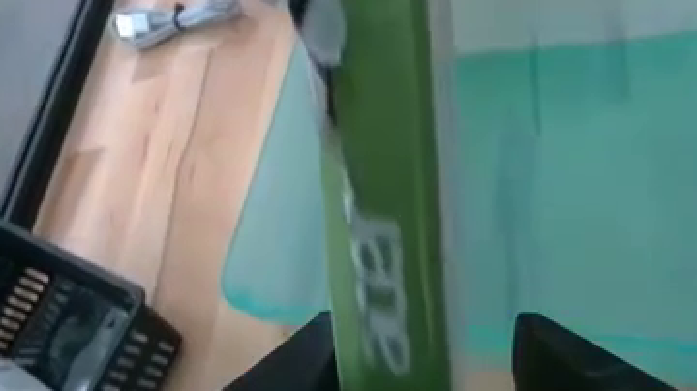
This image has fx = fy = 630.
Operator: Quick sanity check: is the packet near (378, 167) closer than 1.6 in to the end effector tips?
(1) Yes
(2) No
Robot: (2) No
